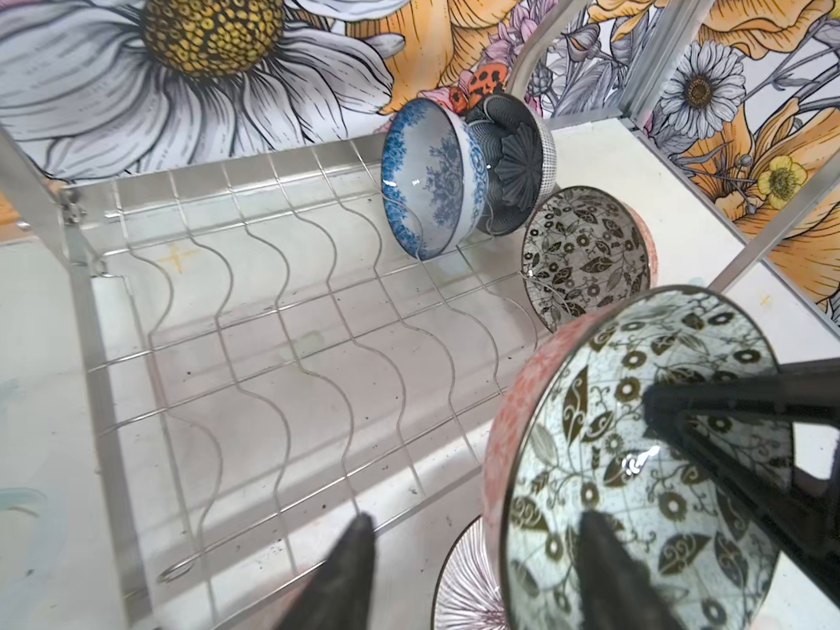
### Tool tip moves 150 mm along its heading. Still short of the blue floral bowl seen at (433, 163) afterwards? Return a boolean.
True

### How far do I shift left or right to line up with the leaf-patterned bowl seen at (589, 459)?
45 mm to the right.

### The blue floral bowl seen at (433, 163) sideways from the fingers: how far?
37 mm to the left.

### On the wrist camera, does the arm need to shift up or down to be pointed dead at the blue floral bowl seen at (433, 163)?
Up.

